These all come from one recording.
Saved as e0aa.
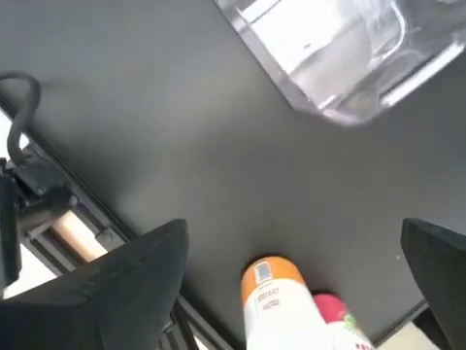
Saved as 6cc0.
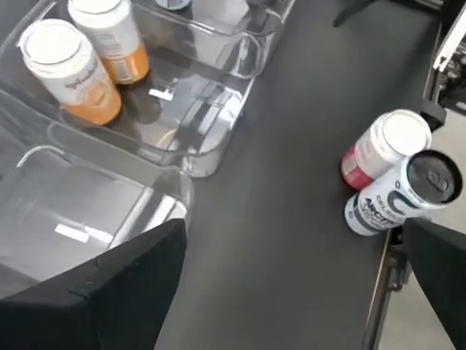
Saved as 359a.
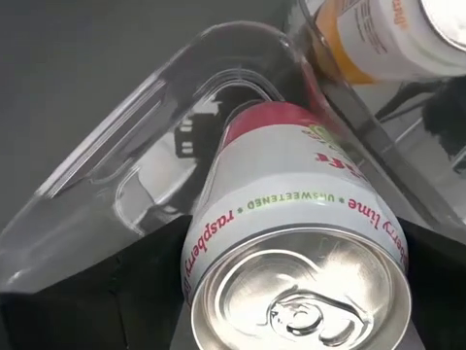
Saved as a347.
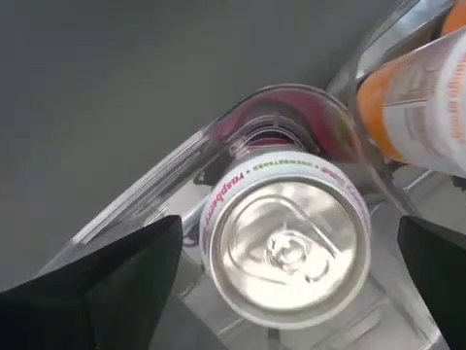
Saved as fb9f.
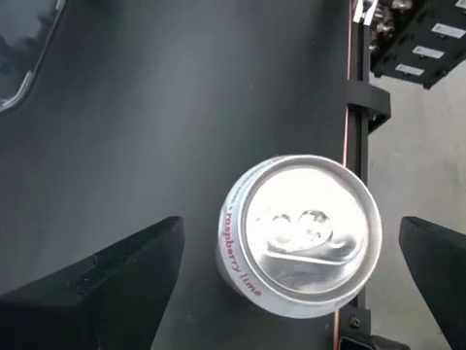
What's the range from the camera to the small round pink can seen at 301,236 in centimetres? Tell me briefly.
Close to 11.1 cm.
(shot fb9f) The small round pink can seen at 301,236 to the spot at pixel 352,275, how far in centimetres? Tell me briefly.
Best guess: 2.3 cm.
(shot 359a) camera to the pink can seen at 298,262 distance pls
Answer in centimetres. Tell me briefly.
8.0 cm from the camera.
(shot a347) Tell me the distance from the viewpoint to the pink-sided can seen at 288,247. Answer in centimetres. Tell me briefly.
I'd estimate 9.8 cm.
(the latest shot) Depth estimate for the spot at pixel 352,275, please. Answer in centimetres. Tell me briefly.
10.7 cm.
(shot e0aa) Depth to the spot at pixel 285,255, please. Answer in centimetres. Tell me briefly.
Around 34.8 cm.
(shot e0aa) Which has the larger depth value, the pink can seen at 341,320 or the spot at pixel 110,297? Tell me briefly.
The pink can seen at 341,320.
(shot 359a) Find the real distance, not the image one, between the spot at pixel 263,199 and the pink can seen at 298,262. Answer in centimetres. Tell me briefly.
That's roughly 1.9 cm.
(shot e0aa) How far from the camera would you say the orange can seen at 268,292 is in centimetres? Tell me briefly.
Its depth is about 27.3 cm.
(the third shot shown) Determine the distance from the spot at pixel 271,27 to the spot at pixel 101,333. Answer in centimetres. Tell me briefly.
21.2 cm or so.
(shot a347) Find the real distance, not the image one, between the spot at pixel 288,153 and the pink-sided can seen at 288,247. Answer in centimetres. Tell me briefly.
I'd say 3.0 cm.
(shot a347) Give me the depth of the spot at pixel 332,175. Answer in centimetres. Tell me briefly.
9.7 cm.
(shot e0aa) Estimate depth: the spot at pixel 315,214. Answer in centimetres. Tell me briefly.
Roughly 34.0 cm from the viewpoint.
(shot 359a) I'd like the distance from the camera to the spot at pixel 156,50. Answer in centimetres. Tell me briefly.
22.3 cm, roughly.
